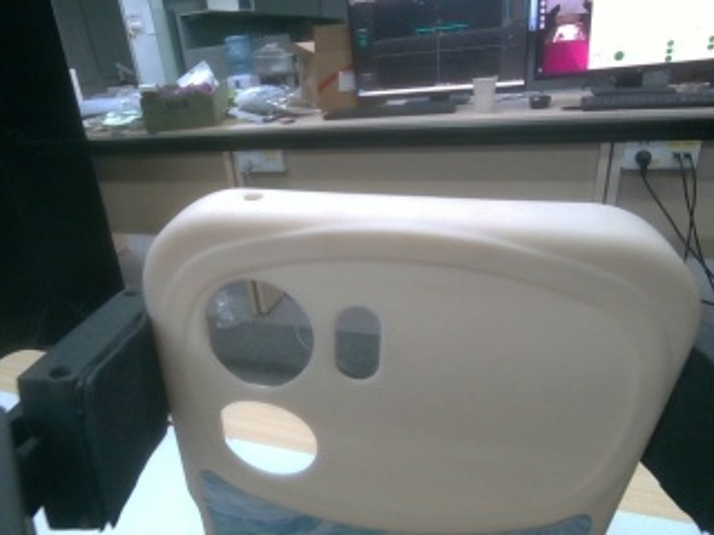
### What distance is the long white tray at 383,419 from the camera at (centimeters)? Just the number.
Long white tray not visible.

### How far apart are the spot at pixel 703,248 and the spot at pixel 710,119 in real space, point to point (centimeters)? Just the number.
42.5

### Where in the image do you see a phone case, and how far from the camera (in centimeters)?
422,380, 7.4 cm

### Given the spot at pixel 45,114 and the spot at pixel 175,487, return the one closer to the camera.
spot at pixel 175,487

